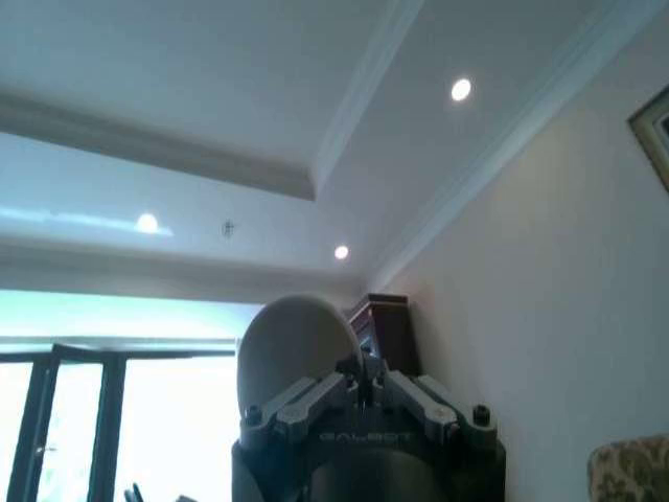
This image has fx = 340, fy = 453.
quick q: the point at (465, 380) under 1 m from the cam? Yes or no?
no
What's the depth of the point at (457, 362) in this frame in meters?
Roughly 2.56 m.
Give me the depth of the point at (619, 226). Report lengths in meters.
Looks like 1.72 m.
